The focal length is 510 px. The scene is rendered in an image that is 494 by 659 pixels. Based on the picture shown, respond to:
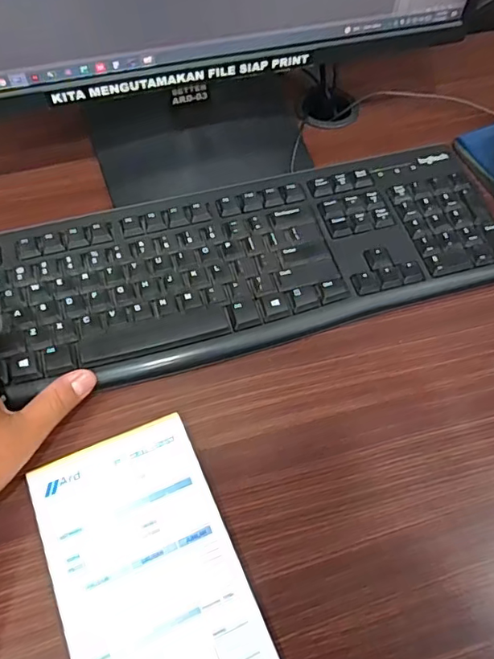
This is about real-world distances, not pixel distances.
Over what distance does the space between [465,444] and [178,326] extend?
22.1 centimetres

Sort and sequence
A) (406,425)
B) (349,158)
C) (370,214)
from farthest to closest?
(349,158), (370,214), (406,425)

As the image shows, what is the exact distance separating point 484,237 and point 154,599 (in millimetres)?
365

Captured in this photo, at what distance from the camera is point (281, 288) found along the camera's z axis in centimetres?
39.2

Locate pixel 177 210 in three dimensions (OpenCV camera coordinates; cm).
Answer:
(-5.8, -10.0, 42.4)

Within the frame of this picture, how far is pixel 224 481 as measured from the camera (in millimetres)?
336

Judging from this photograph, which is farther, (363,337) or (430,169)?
(430,169)

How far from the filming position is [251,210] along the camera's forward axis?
0.428m

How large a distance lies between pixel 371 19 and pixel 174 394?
350 mm

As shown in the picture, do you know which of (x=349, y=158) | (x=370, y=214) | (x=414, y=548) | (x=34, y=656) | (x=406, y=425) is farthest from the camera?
(x=349, y=158)

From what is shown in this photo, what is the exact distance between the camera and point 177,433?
0.346m

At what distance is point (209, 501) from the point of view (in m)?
0.327

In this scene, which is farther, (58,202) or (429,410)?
(58,202)

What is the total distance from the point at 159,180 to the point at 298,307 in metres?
0.183

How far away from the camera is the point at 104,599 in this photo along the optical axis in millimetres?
297

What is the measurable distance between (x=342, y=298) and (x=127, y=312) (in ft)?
0.536

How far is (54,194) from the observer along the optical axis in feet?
1.515

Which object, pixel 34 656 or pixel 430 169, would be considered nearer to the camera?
pixel 34 656

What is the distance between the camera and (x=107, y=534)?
0.314 metres

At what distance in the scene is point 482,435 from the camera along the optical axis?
1.181 feet

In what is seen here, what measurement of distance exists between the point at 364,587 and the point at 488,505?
0.102 m

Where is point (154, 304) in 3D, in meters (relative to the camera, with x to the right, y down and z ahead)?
(-0.070, -0.018, 0.381)

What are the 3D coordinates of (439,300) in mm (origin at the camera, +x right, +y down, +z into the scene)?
(155, -24, 410)
